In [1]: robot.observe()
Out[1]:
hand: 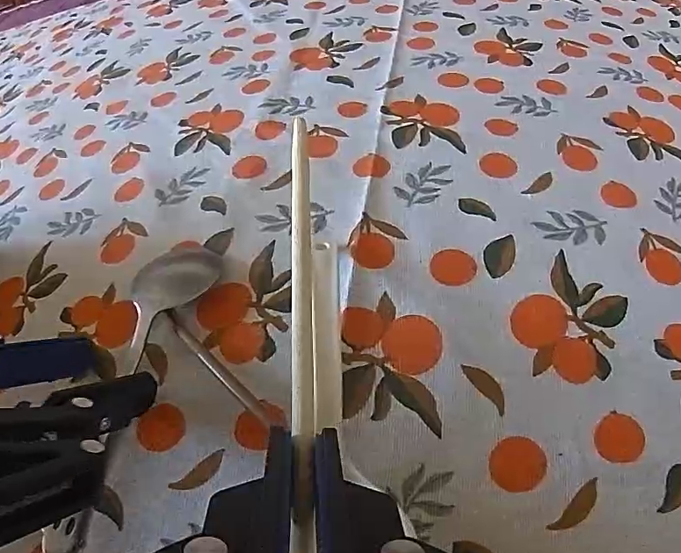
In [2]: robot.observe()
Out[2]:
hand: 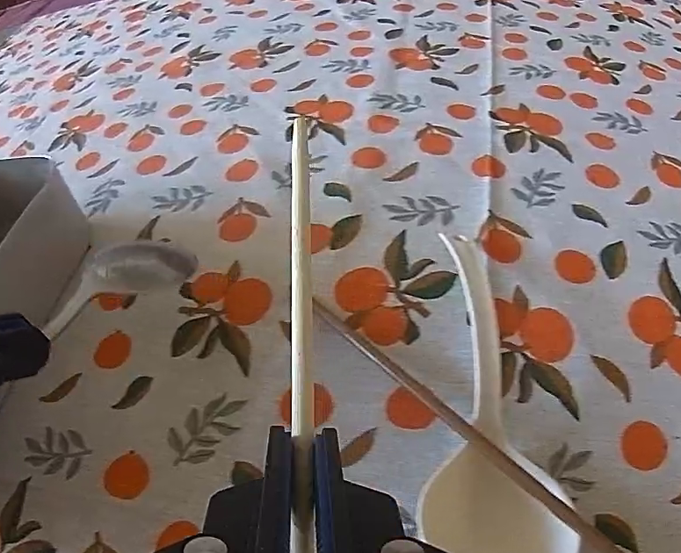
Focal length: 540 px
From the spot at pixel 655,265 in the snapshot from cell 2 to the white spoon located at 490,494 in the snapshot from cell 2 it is 15.0 centimeters.
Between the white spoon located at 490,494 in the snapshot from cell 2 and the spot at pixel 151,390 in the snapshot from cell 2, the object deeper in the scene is the spot at pixel 151,390 in the snapshot from cell 2.
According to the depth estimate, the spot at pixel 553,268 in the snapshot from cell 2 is 24.5 centimeters from the camera.
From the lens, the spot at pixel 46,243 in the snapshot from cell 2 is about 25.5 centimeters away.
